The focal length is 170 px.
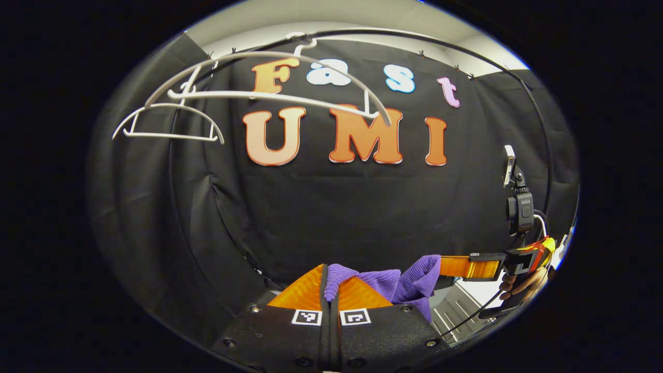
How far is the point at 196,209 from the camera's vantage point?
1.980ft

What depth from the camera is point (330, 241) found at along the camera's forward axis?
83.8cm

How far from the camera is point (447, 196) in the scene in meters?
0.686

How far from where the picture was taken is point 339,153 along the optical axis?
2.421ft

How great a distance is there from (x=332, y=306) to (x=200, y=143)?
96.4 centimetres

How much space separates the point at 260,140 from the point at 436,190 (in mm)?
912

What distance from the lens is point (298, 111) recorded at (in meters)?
0.691

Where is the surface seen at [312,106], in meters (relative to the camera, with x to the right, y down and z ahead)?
(-0.087, -0.439, 0.689)

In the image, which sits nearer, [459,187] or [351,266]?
[459,187]

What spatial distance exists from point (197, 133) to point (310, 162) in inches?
25.71

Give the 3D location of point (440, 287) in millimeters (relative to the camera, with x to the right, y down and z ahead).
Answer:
(797, 813, 798)

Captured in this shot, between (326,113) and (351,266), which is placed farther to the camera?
(351,266)

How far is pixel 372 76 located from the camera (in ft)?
2.173

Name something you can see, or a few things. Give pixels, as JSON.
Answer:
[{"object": "purple cloth", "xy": [409, 282]}, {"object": "white hangers", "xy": [219, 95]}]

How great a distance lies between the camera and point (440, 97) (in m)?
0.659

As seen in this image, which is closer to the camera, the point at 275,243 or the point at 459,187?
the point at 459,187

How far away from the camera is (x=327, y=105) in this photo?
22.0 centimetres

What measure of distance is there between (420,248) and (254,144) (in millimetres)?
1058
